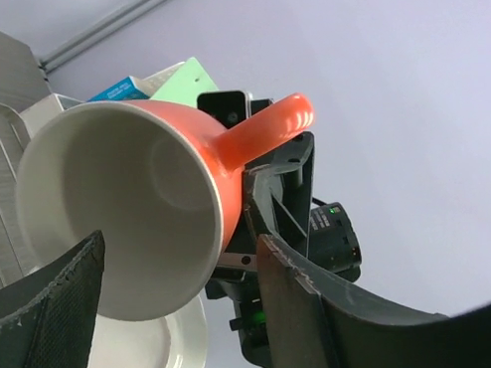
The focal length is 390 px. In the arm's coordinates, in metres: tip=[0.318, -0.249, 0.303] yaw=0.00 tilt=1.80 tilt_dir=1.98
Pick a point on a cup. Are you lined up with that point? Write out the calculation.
Cup: pixel (146, 172)
Going straight down, the gripper lands at: (184, 239)
Gap right in the image ≈ -0.017 m
Gap up in the image ≈ 0.050 m
Image right, in the arm's axes = (cos(yaw), sin(yaw)) = (cos(0.00), sin(0.00)) = (1.000, 0.000)
Image up, in the arm's axes = (-sin(yaw), cos(yaw)) = (0.000, 1.000)
Move = gap right * image right + gap up * image up = -0.017 * (1.000, 0.000) + 0.050 * (0.000, 1.000) = (-0.017, 0.050) m
New position = tip + move = (0.318, -0.249) + (-0.017, 0.050) = (0.301, -0.199) m
Length of the move = sqrt((-0.017)^2 + 0.050^2) = 0.053 m
Lined up (within 0.02 m)? 0.053 >= 0.02, so no
